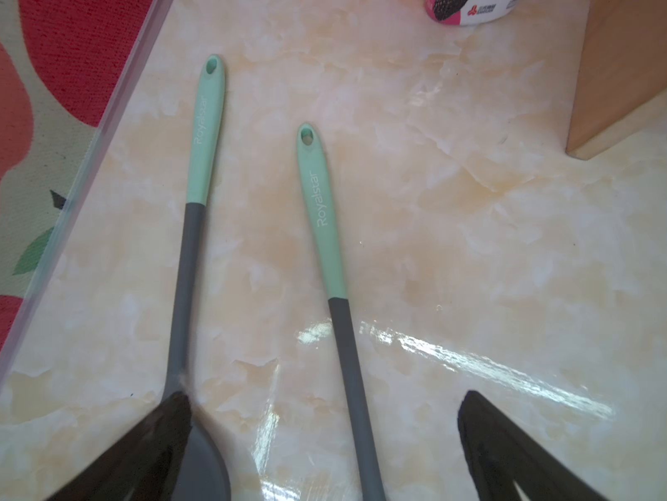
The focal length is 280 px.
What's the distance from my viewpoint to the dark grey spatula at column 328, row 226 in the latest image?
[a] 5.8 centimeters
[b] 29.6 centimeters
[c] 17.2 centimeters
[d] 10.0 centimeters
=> c
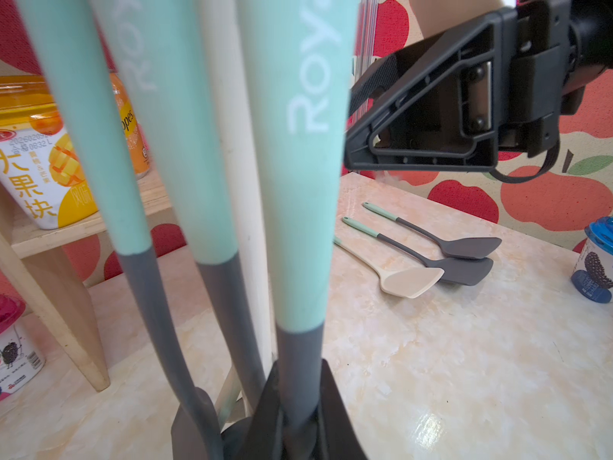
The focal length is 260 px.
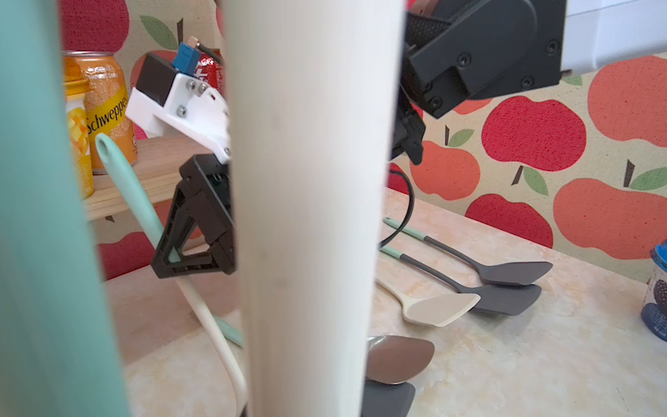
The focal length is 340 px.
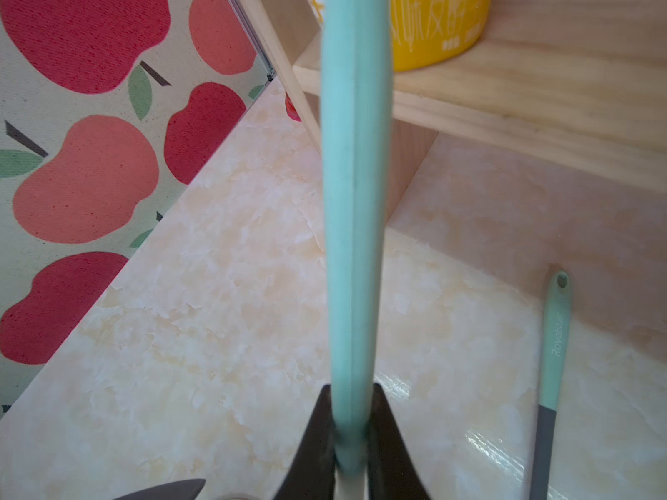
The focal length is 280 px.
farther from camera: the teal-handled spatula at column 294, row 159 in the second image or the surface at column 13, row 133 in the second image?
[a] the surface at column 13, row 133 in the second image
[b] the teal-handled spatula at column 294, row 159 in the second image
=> a
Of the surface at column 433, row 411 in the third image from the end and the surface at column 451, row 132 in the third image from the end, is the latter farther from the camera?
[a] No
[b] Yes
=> a
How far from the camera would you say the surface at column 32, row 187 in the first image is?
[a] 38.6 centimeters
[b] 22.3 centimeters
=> b
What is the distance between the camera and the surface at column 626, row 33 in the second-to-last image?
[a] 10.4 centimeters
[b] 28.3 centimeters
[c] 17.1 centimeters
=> c
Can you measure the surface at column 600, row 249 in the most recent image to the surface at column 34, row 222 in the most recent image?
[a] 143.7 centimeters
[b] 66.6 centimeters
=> b
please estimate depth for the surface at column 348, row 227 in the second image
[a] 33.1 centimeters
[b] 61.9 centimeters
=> b
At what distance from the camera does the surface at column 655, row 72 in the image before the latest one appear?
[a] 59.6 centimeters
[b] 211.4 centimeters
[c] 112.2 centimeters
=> a
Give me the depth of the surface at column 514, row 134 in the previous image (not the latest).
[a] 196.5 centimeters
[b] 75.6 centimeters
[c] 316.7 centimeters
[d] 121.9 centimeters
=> b
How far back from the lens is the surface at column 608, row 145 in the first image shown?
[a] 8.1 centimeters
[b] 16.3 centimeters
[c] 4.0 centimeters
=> b
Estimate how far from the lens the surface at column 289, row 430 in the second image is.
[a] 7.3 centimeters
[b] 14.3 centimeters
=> a
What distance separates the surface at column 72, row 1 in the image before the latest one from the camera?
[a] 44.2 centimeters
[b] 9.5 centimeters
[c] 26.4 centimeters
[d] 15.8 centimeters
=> a
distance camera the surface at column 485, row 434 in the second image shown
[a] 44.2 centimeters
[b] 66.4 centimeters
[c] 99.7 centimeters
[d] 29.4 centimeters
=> d
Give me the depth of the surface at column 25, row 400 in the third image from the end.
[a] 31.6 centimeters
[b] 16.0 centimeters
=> a
